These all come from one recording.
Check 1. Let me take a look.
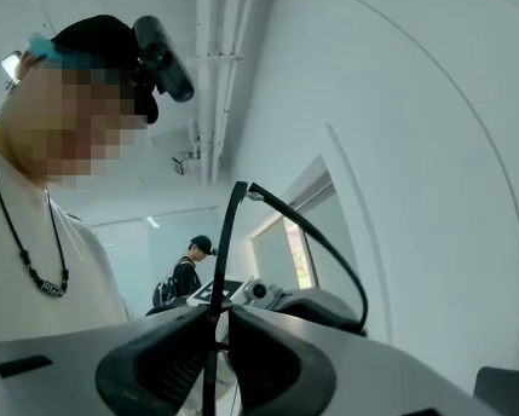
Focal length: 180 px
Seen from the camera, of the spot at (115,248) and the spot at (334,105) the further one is the spot at (115,248).
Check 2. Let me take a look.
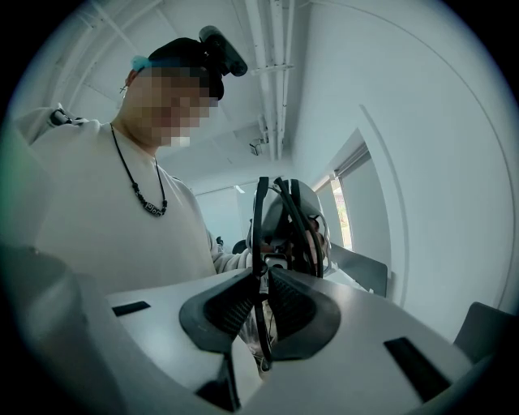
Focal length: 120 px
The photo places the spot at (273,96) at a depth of 4.2 ft.
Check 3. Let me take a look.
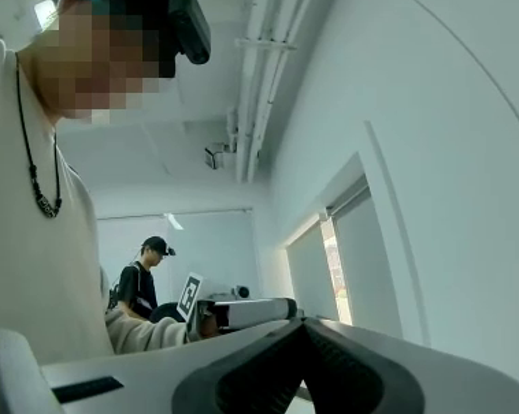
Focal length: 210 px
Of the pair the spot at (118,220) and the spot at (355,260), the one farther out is the spot at (118,220).
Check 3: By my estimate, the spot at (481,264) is 1.1 ft from the camera.
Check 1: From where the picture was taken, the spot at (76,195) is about 7.1 ft away.
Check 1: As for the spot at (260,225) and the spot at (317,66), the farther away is the spot at (260,225).
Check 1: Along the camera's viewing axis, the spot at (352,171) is 2.4 ft out.
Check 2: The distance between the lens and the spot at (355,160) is 2.8 ft.
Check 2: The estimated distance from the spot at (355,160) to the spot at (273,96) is 4.3 ft.
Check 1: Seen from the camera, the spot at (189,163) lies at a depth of 9.2 ft.
